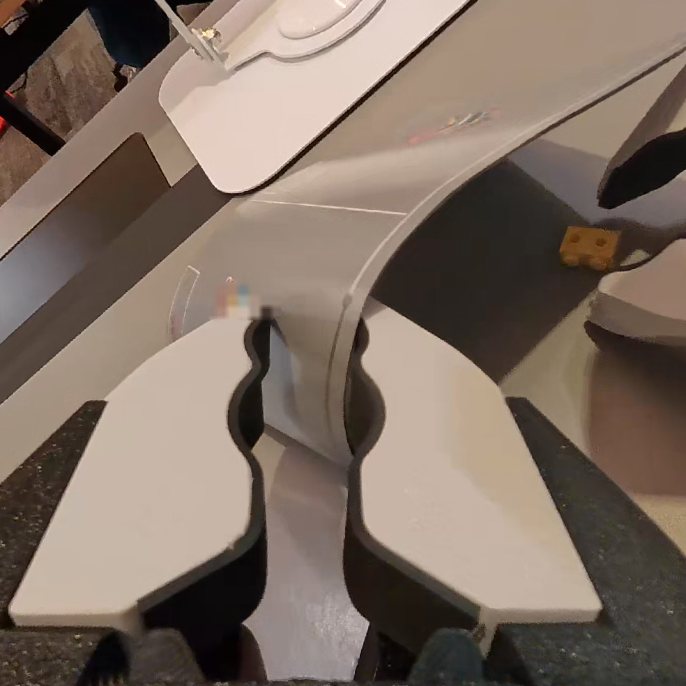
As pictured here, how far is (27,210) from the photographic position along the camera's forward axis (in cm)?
39.7

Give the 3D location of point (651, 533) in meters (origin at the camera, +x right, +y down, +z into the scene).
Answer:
(0.039, 0.024, 0.074)

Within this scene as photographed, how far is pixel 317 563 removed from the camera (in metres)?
0.183

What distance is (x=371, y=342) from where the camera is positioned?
4.31 inches

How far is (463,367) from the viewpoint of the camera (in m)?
0.104

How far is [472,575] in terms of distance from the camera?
68 millimetres

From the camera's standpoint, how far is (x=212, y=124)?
324mm

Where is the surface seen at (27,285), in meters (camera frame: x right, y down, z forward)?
(-0.206, -0.037, 0.353)

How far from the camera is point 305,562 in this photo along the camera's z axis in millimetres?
185

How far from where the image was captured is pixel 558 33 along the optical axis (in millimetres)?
240

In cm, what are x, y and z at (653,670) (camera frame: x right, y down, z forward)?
(3.2, 3.4, 5.9)

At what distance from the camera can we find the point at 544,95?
0.162 m
